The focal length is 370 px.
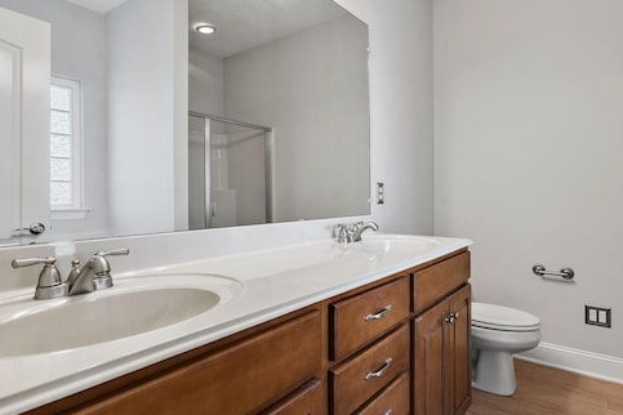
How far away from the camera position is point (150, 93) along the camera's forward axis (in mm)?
1049

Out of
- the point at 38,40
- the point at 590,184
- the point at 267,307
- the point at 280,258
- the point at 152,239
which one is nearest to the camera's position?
the point at 267,307

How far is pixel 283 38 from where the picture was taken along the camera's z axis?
59.1 inches

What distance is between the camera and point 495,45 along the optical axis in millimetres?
2399

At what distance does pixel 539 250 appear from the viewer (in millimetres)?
2263

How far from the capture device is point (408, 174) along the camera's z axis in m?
2.36

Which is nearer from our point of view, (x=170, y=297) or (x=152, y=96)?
(x=170, y=297)

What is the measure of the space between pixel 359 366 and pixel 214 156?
2.59 ft

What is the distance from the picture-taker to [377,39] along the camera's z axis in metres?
2.04

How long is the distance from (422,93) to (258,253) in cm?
183

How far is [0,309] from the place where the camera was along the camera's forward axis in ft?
2.30

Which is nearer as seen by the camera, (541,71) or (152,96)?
(152,96)

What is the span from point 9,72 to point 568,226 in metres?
2.62

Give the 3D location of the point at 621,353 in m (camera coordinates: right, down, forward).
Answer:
(1.75, 0.82, 2.01)

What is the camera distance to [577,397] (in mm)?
1865

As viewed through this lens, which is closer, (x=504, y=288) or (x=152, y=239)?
(x=152, y=239)

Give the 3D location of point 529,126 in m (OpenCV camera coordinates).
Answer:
(1.40, -0.52, 2.28)

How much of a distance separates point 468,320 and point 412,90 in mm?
1499

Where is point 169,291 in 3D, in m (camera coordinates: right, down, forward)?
(-0.32, 0.19, 0.85)

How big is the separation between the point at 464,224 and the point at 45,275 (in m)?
2.43

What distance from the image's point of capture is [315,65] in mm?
1665

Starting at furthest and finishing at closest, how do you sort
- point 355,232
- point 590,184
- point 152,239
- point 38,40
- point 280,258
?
point 590,184 > point 355,232 > point 280,258 > point 152,239 > point 38,40

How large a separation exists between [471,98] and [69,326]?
2.59 meters
